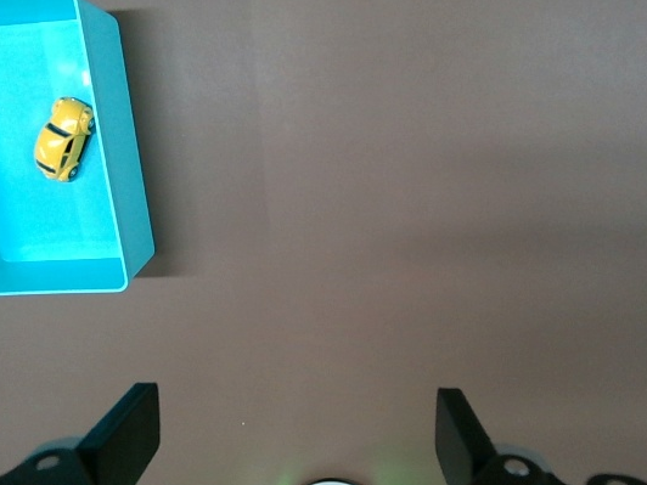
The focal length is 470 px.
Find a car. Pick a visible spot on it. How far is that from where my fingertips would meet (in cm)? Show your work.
Where the fingertips would meet: pixel (298, 414), depth ~ 16.4 cm
Car: pixel (63, 136), depth ~ 55.7 cm
Forward = object depth - fingertip depth = 55.7 - 16.4 = 39.3 cm
Right of the fingertips ~ -30.5 cm
Down from the fingertips ~ -18.1 cm
Distance = sqrt(forward**2 + right**2 + down**2) = sqrt(39.3**2 + (-30.5)**2 + (-18.1)**2) = 52.9 cm
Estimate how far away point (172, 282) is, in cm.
64.2
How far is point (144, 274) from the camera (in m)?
0.64
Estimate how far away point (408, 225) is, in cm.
60.1
